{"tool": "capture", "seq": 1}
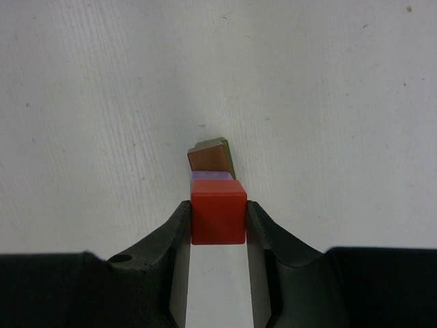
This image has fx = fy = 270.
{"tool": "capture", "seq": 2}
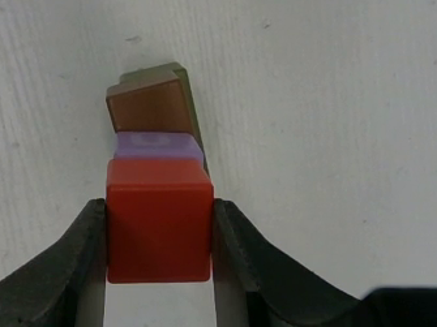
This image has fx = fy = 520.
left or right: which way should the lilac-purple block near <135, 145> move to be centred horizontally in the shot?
right
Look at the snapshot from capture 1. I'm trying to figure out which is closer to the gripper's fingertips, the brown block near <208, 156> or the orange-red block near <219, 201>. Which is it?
orange-red block
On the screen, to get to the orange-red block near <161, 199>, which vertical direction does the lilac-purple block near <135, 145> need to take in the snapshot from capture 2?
down
